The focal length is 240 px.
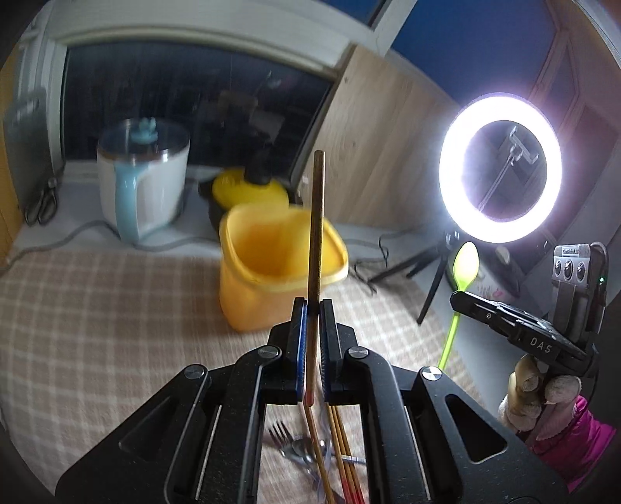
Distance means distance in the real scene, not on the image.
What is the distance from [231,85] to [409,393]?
54.4cm

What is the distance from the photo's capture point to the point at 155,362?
0.222 meters

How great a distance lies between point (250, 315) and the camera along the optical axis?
0.889 ft

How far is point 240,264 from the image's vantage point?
21.7 centimetres

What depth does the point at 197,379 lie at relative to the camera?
6.2cm

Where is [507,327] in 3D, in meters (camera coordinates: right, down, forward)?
(0.153, 0.064, 0.132)

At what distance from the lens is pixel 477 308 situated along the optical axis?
0.539 feet

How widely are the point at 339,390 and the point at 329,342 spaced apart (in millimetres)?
22

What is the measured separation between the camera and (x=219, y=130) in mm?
467

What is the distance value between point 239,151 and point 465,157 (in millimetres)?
480

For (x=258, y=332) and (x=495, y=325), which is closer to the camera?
(x=495, y=325)

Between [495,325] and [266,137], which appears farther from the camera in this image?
[266,137]

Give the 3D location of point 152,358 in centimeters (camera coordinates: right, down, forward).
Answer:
(-19.6, 14.0, 22.4)

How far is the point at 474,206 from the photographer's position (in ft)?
1.139

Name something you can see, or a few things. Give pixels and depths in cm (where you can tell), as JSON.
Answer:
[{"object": "yellow container", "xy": [268, 279], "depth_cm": 22.0}, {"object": "counter", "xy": [97, 310]}, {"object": "wooden chopstick", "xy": [316, 225]}, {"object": "fork", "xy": [283, 434], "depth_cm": 22.4}]

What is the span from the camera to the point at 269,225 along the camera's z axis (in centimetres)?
31.4

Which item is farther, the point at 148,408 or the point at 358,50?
the point at 358,50

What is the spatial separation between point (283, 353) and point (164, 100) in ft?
1.746
